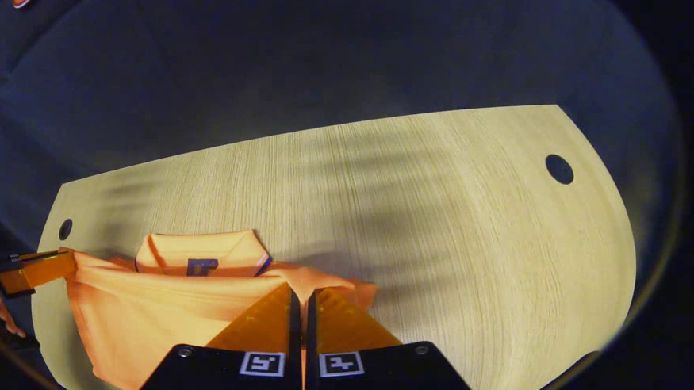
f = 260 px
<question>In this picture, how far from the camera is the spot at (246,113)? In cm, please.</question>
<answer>In this image, the depth of the spot at (246,113) is roughly 26.2cm.</answer>
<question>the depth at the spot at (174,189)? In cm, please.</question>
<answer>The range from the camera to the spot at (174,189) is 28.3cm.</answer>
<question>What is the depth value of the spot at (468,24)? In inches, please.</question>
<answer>The spot at (468,24) lies at roughly 6.9in from the camera.</answer>
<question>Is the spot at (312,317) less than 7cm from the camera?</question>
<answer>no</answer>
